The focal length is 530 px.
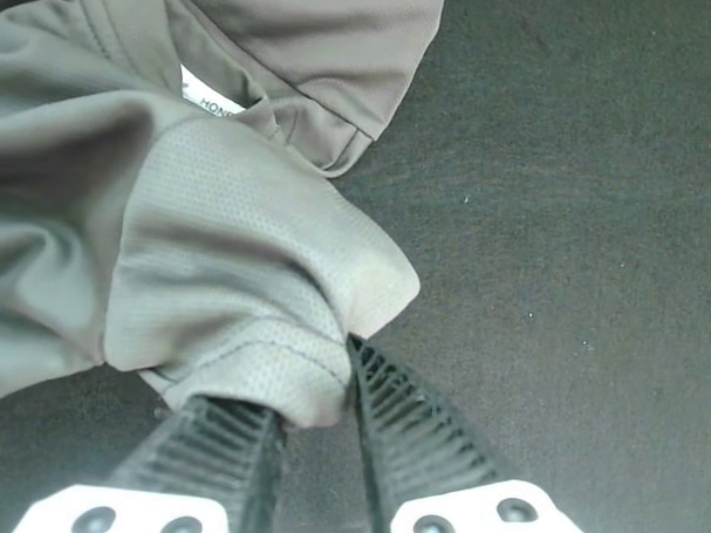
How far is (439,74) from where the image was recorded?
243mm

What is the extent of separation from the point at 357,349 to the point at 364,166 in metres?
0.127

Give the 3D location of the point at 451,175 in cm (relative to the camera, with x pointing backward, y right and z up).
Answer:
(-24.7, 4.5, 4.3)

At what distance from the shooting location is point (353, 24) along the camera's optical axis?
0.677 feet

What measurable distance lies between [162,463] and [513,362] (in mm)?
199

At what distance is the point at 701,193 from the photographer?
269mm

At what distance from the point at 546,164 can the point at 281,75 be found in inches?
5.18

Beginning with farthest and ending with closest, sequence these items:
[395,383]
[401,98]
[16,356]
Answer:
1. [401,98]
2. [16,356]
3. [395,383]

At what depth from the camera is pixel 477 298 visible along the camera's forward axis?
25.2 cm

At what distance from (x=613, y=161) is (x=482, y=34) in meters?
0.089

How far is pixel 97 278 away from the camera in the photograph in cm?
15.9

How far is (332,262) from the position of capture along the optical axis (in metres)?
0.130

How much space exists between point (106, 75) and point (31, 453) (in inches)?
6.30

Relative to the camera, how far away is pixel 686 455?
0.907ft

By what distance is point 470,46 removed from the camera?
245 millimetres

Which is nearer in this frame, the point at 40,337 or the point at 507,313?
the point at 40,337

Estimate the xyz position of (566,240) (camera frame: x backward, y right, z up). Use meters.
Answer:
(-0.258, 0.103, 0.013)

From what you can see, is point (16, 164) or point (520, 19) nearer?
point (16, 164)

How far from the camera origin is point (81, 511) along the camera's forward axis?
76 mm

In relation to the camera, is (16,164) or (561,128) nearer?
(16,164)

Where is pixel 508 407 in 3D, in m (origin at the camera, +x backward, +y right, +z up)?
(-0.258, 0.075, -0.069)

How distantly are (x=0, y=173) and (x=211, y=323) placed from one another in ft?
0.275

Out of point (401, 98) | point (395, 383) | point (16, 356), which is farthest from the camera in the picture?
point (401, 98)
